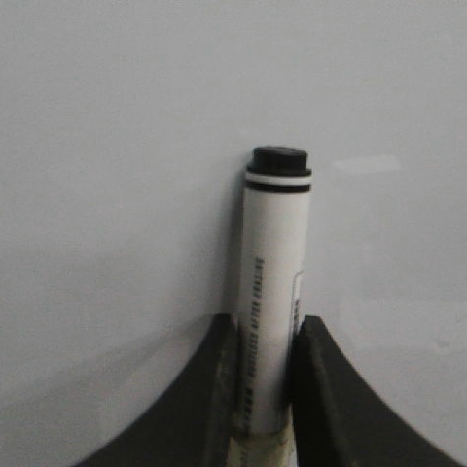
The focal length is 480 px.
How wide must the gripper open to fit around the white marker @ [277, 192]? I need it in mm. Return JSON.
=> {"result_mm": 12}
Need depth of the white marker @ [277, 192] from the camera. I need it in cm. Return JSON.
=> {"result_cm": 9.3}
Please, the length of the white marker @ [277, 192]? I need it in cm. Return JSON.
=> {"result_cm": 5.8}
